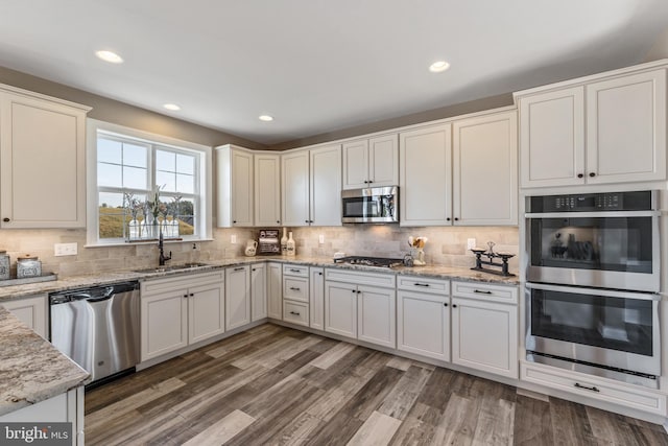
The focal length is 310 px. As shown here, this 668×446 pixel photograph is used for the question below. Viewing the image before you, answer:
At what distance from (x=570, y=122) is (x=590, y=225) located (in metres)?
0.78

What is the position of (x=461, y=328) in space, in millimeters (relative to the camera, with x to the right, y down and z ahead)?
(1155, 953, 2768)

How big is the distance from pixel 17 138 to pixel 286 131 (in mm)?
2713

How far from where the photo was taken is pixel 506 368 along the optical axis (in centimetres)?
256

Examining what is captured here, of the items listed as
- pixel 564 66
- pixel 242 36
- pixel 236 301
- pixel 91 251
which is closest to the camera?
pixel 242 36

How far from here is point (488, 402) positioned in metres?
2.36

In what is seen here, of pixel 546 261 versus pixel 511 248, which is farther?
pixel 511 248

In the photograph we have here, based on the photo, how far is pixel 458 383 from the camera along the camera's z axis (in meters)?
2.64

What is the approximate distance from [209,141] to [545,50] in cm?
373

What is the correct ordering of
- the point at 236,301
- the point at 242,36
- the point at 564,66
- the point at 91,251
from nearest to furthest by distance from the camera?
the point at 242,36, the point at 564,66, the point at 91,251, the point at 236,301

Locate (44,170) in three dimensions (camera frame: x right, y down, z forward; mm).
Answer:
(-2366, -426, 2502)

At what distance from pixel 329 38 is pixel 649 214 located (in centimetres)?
245

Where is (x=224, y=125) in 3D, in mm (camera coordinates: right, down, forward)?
(-1433, -1275, 4023)

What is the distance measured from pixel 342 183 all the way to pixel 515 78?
6.70 ft

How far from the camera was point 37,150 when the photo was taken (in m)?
2.46

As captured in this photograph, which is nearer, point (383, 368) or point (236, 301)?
point (383, 368)

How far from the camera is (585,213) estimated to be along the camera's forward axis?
2.22m

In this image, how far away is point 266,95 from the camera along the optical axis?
3.09 m

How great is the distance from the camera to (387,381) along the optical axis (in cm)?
268

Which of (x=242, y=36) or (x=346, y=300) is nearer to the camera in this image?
(x=242, y=36)

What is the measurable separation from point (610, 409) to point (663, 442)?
12.2 inches

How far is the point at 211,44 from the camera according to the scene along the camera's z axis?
2.20m

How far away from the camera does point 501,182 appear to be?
282 centimetres
